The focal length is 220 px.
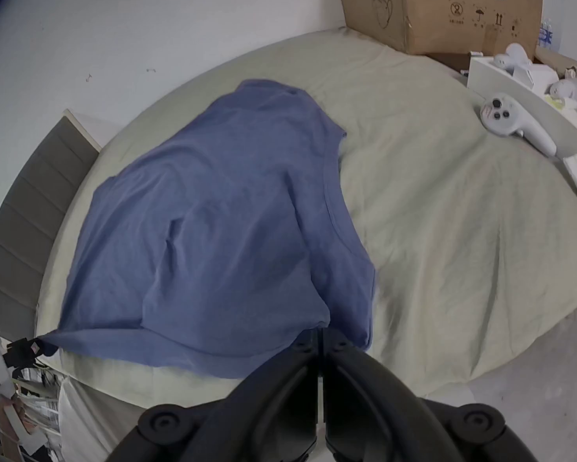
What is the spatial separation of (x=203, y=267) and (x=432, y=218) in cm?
23.8

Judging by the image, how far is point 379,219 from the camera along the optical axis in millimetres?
193

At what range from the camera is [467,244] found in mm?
151

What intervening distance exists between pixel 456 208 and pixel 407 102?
0.21 m

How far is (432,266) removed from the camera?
154mm

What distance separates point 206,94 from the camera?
1.868ft

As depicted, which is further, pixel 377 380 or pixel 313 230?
pixel 313 230

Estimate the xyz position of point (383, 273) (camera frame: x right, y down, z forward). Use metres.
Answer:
(0.077, 0.035, 0.168)

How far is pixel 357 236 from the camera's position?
0.616ft

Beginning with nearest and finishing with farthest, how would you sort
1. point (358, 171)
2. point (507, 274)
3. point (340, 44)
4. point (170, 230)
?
point (507, 274), point (358, 171), point (170, 230), point (340, 44)

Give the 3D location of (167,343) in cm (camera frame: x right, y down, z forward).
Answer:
(-13.1, 11.5, 19.5)

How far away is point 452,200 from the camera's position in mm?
175

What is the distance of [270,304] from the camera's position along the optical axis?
0.19 metres

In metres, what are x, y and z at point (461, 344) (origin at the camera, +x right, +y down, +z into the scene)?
(0.128, 0.086, 0.118)

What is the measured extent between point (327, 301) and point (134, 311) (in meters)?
0.24

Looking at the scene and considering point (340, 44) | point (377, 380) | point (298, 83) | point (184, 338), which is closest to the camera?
point (377, 380)

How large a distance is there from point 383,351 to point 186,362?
18.2 cm

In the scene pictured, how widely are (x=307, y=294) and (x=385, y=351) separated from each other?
7.8 cm

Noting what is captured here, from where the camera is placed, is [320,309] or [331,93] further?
[331,93]

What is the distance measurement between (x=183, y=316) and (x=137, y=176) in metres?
0.37

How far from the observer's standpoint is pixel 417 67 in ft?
1.10

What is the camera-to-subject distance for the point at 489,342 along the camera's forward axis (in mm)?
109

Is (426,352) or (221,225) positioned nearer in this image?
(426,352)
